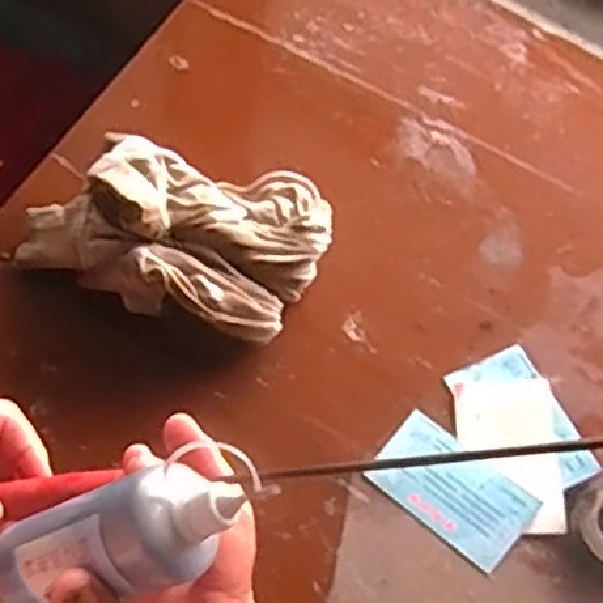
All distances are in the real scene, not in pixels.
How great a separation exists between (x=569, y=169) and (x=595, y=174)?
1.7cm

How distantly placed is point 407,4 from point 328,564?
0.408 m

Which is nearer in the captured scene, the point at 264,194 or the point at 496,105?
the point at 264,194

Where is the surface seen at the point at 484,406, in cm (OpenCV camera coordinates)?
(10.7, 6.5, 51.7)

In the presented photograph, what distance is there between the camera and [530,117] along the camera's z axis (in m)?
0.626

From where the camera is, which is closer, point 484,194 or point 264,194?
point 264,194

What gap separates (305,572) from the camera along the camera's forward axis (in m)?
0.454

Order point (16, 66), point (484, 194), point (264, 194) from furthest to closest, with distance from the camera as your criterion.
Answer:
point (16, 66) > point (484, 194) > point (264, 194)

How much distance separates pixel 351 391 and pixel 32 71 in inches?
21.74

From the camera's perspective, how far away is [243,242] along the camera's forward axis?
0.498m

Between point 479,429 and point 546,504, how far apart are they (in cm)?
5.6

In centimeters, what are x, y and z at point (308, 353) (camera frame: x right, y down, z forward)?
(0.3, 3.4, 52.0)

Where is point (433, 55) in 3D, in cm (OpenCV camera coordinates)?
(8.6, -16.5, 64.1)

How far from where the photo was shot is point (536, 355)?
542 mm

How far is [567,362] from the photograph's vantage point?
54.3cm

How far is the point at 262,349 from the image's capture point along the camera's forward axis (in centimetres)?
51.3

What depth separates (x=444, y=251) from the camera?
566mm

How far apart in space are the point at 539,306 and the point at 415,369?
9.2 centimetres

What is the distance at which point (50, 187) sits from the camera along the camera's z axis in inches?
21.57

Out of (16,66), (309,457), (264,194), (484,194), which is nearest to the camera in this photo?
(309,457)

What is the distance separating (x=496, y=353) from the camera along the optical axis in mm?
537

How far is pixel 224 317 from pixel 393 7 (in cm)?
29.4
